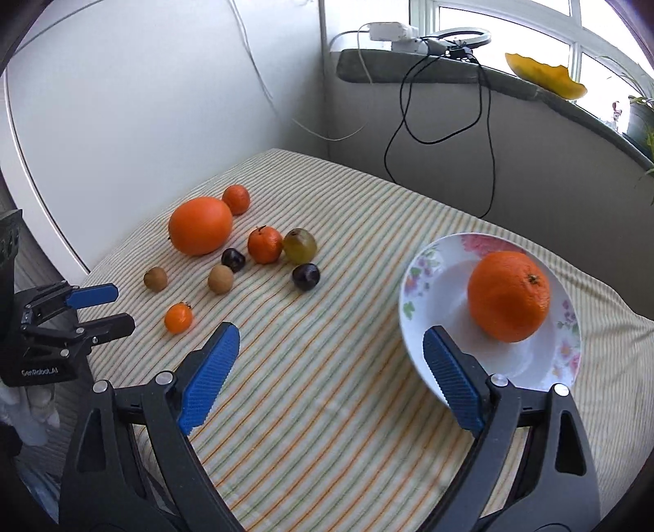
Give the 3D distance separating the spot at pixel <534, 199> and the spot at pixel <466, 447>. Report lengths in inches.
18.5 inches.
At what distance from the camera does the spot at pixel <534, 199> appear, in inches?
14.3 inches.
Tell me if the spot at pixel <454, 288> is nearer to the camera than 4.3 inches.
Nope.
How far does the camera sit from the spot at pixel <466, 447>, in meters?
0.118 meters.
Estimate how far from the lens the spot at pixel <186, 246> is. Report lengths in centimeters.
23.7 centimeters.
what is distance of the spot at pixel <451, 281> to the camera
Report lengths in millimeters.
206 millimeters.
